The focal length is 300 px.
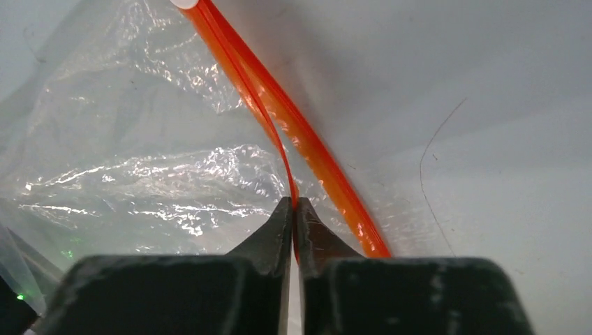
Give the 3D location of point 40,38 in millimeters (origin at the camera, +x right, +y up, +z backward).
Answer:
(-122, 62, -141)

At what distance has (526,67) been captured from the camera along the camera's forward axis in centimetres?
11.4

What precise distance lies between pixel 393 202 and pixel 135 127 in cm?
14.3

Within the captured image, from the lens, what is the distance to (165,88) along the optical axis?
0.474 feet

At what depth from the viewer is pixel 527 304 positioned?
18.5cm

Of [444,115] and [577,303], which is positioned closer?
[444,115]

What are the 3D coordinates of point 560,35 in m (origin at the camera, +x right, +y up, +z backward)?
(0.094, 0.047, -0.107)

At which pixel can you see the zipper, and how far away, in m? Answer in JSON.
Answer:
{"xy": [311, 143], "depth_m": 0.142}

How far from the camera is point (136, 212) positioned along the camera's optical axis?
19.7 centimetres

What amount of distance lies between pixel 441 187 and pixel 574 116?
58 mm

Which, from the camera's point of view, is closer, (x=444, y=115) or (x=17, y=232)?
(x=444, y=115)

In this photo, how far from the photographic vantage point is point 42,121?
0.556ft

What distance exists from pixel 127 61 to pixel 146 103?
21 millimetres

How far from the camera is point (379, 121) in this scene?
0.446 feet

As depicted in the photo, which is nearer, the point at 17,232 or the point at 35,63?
the point at 35,63

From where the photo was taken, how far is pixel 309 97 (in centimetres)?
13.5

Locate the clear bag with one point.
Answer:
(132, 175)

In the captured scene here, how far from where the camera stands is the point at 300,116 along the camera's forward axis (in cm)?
13.8

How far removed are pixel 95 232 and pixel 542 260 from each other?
0.289 meters
